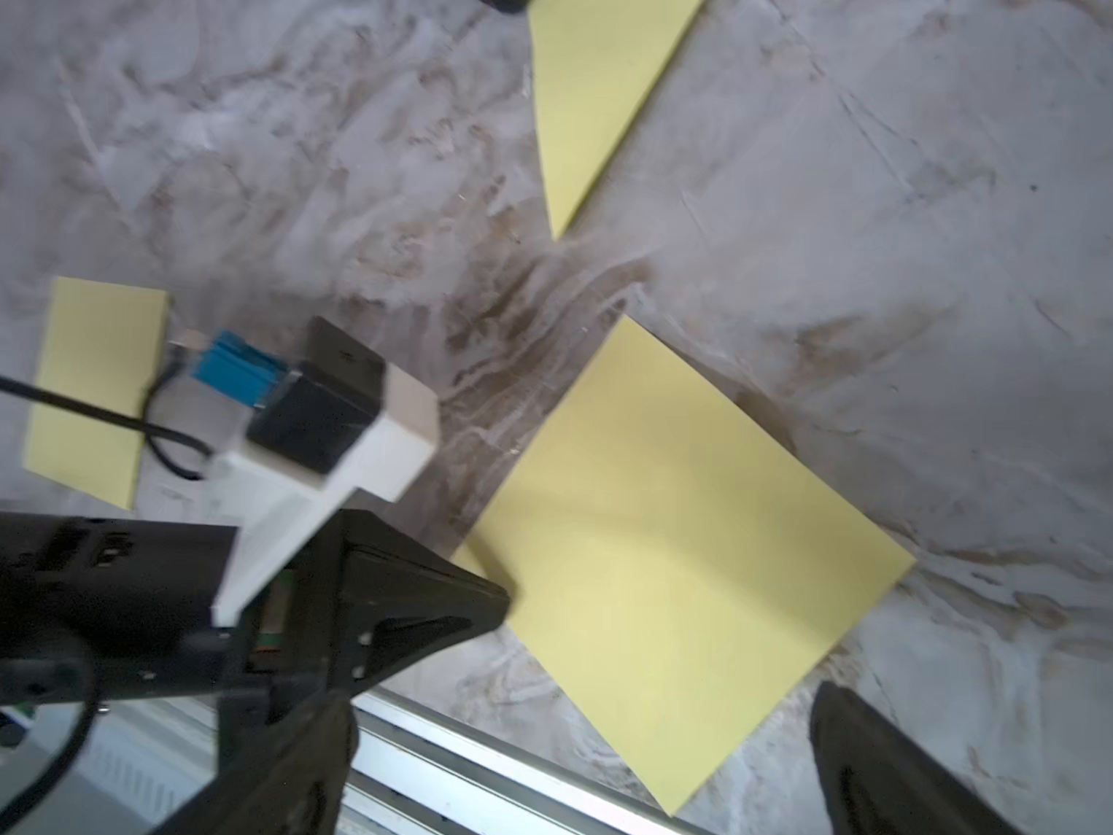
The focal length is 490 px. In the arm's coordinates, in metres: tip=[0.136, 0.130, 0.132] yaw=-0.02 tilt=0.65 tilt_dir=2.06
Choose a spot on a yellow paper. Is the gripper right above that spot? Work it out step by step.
Yellow paper: at (690, 566)
Going straight down, the gripper lands at: (689, 590)
Gap right in the picture ≈ 0.001 m
Gap up in the picture ≈ 0.009 m
Picture right, in the arm's axes = (cos(yaw), sin(yaw)) = (cos(-0.02), sin(-0.02)) = (1.000, -0.020)
Picture up, in the arm's axes = (-sin(yaw), cos(yaw)) = (0.020, 1.000)
Move = gap right × picture right + gap up × picture up = 0.001 × (1.000, -0.020) + 0.009 × (0.020, 1.000) = (0.001, 0.009) m
Goal = tip + move = (0.136, 0.130) + (0.001, 0.009) = (0.137, 0.139) m
Distance to move = √(0.001² + 0.009²) = 0.009 m
Lined up (within 0.02 m)? 0.009 < 0.02, so yes
